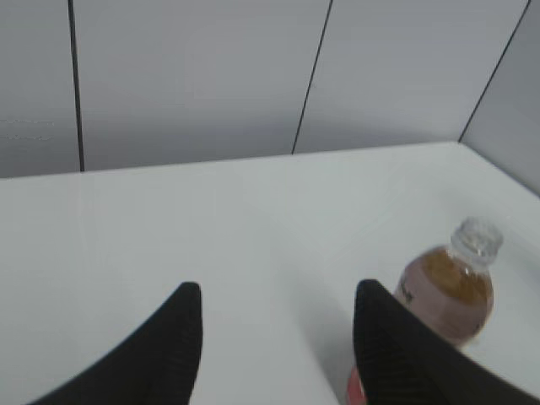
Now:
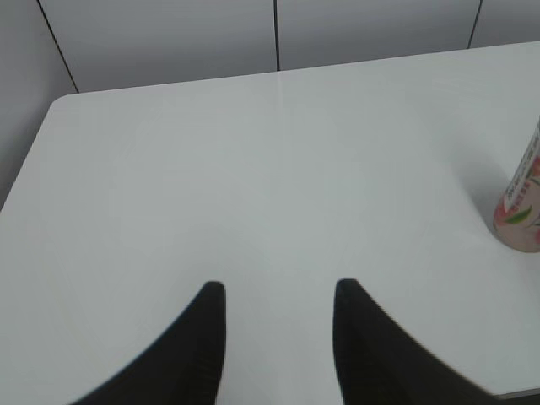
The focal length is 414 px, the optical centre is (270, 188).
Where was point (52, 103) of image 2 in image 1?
out of view
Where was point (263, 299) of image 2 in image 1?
out of view
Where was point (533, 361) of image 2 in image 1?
out of view
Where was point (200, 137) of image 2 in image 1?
out of view
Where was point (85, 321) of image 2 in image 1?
out of view
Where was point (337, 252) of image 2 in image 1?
out of view
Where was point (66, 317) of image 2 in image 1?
out of view
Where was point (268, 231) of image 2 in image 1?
out of view
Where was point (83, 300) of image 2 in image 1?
out of view
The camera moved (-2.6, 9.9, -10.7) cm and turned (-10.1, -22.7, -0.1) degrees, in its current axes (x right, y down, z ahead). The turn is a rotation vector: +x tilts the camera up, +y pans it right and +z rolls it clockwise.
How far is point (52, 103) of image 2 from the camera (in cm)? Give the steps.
In image 1: out of view, so can't triangulate
Estimated depth ~ 69.7 cm
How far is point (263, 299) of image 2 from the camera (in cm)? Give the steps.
In image 1: out of view, so can't triangulate
Estimated depth ~ 40.8 cm
